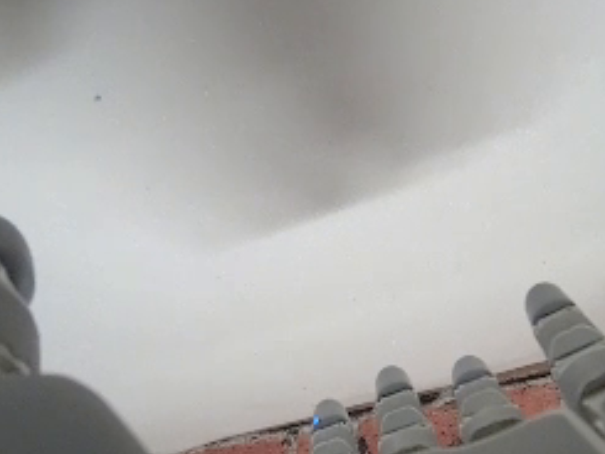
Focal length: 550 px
The point at column 564, row 230 is farther from the camera than the point at column 307, row 141 by 3.7 in.
The point at column 129, row 183 sits 9.5 in from the camera.
Measured from the camera, the farther of the point at column 591, row 225 and the point at column 332, row 99 is the point at column 591, row 225.
Measured from the camera, the point at column 504, row 40 is 7.8 in away.
